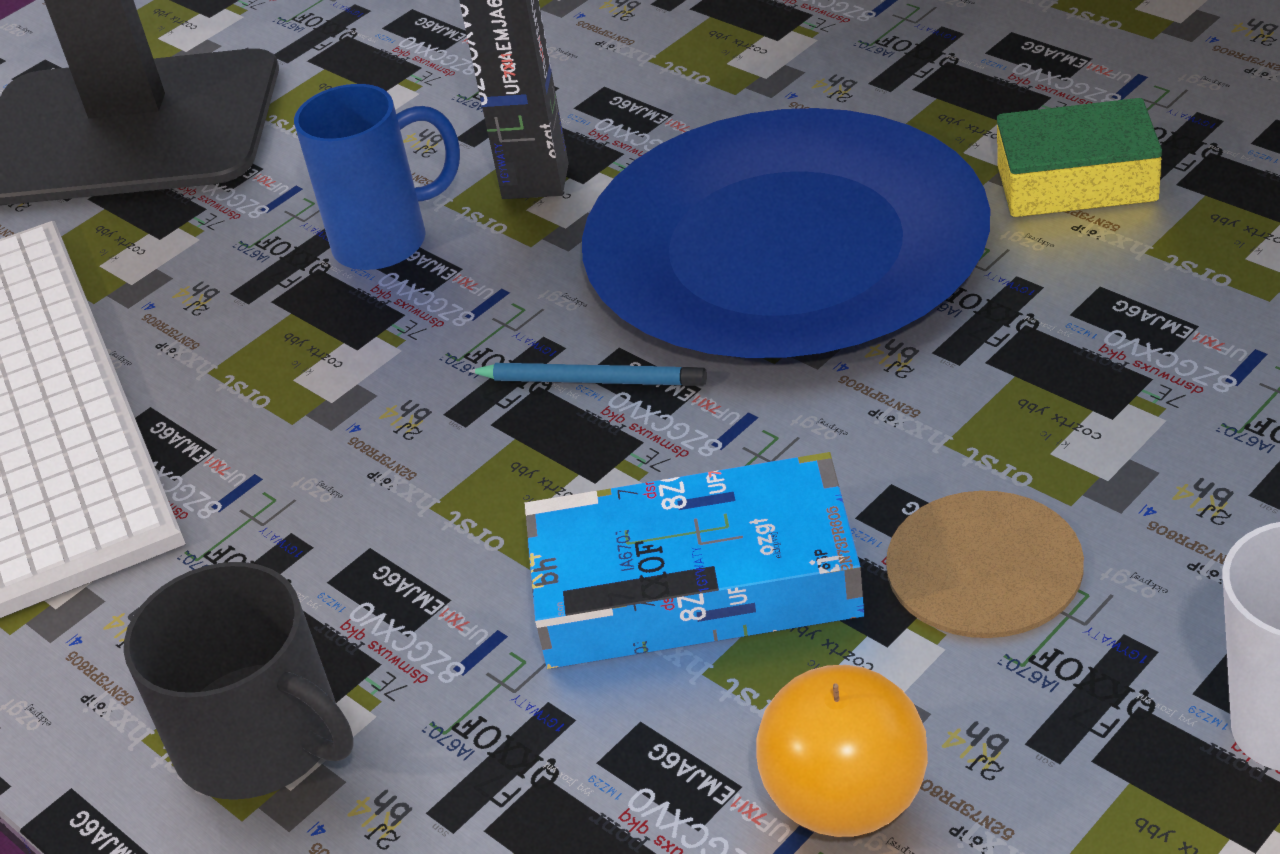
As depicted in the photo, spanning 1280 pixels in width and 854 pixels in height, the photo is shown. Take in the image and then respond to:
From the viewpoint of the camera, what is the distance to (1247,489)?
1.086 metres

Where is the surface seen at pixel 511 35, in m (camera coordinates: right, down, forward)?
(-0.083, -0.252, 1.284)

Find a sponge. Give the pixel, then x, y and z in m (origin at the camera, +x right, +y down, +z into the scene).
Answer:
[1078,157], at (0.277, -0.170, 1.258)

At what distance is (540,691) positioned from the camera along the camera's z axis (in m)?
1.044

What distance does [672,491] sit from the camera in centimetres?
108.5

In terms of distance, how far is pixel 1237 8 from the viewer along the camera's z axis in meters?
1.433

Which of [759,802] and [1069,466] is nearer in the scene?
[759,802]

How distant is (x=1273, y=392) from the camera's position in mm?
1139

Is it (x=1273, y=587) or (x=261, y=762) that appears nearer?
(x=1273, y=587)

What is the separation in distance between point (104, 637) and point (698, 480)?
13.55 inches

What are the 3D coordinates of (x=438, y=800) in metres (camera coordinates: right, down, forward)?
(-0.101, 0.188, 1.000)

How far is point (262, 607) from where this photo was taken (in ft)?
3.427

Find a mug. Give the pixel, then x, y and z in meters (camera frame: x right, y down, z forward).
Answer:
[368, 172], at (-0.175, -0.164, 1.285)

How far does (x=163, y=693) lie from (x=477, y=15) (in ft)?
1.692

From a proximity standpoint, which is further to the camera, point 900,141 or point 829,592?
point 900,141

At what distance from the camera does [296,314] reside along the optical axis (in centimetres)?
130.9

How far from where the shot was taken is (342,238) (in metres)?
1.322

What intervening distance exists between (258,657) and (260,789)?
0.086 meters

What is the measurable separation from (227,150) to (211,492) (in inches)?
13.90
